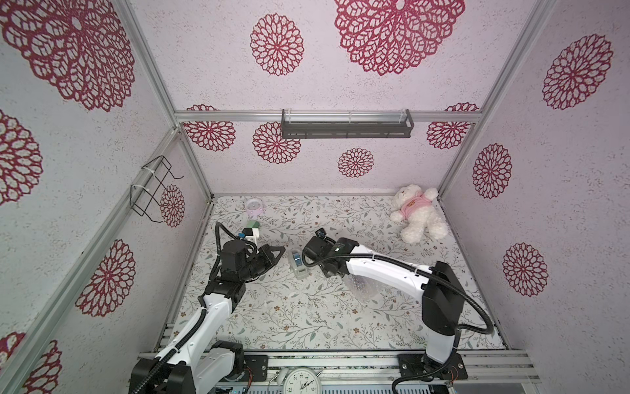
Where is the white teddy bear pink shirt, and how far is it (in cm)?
(414, 207), 107.0 cm
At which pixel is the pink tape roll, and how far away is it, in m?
(255, 208), 1.151 m
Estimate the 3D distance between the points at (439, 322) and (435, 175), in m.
0.90
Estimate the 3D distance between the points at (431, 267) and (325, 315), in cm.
48.1
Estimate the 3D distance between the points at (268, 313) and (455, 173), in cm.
102.9
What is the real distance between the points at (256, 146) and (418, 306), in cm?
91.0
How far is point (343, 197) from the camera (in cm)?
123.4
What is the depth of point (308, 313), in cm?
86.6
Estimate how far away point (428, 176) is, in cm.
120.5
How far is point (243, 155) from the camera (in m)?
1.10
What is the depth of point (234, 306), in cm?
60.4
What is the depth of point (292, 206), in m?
1.20
